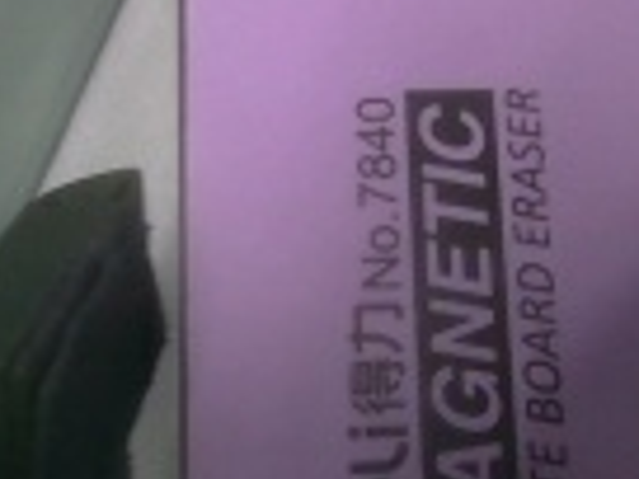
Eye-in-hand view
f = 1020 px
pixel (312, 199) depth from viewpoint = 9.4 centimetres.
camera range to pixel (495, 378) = 9.4 centimetres.
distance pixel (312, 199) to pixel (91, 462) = 3.1 centimetres.
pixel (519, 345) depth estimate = 9.5 centimetres.
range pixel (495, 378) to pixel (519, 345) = 0.4 centimetres.
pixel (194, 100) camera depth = 9.1 centimetres.
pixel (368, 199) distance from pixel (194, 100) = 1.9 centimetres.
